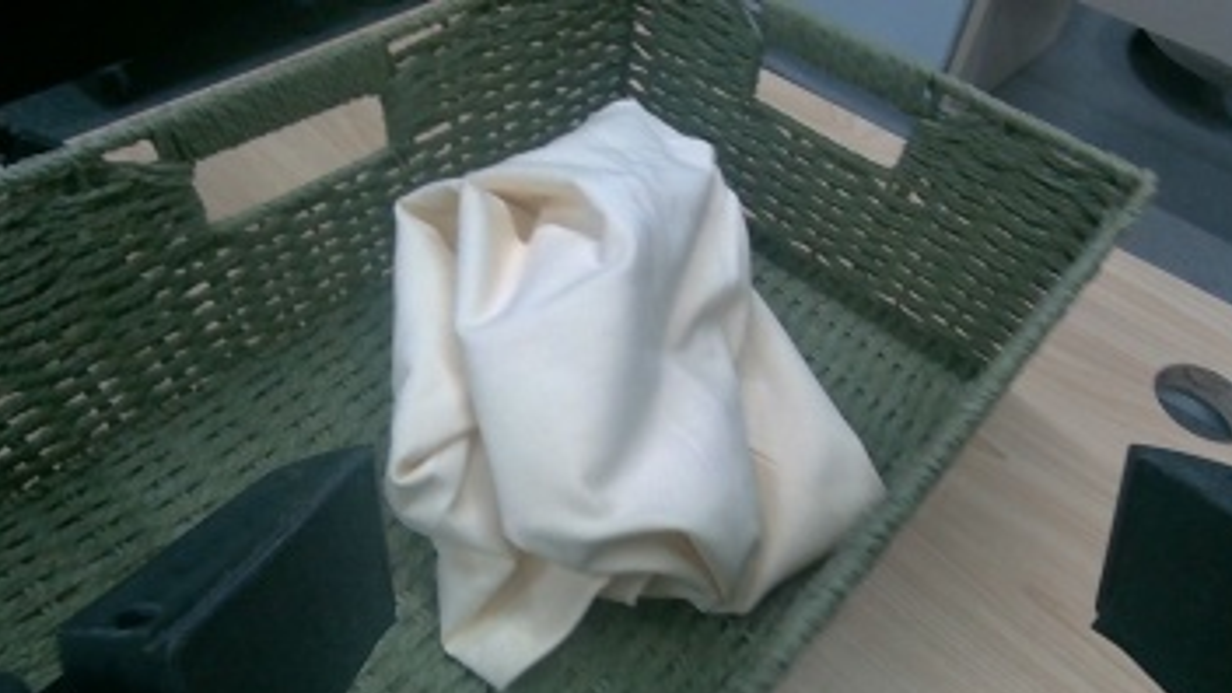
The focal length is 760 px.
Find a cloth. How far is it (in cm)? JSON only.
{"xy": [631, 463], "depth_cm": 23.4}
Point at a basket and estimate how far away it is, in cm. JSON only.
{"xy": [166, 341], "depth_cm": 29.1}
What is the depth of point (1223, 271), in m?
1.37
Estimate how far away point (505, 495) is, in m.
0.23
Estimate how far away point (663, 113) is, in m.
0.41
